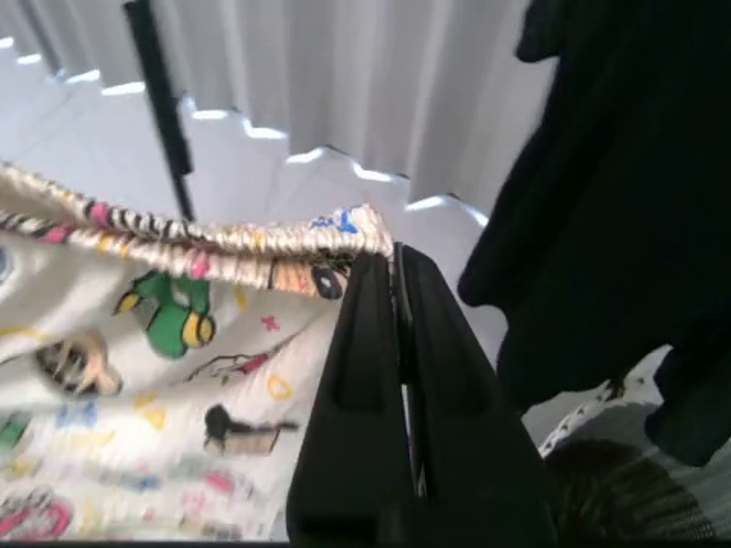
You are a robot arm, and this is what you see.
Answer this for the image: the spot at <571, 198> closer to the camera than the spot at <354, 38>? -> yes
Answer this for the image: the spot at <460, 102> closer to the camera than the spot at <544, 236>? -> no
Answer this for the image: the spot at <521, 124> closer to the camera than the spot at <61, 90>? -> yes
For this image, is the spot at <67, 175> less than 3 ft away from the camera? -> no
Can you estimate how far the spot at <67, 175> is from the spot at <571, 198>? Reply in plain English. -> It comes to 4.6 ft.
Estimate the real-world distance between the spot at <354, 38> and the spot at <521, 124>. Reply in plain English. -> roughly 1.5 ft
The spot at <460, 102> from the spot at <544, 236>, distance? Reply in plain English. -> Just about 2.2 ft.
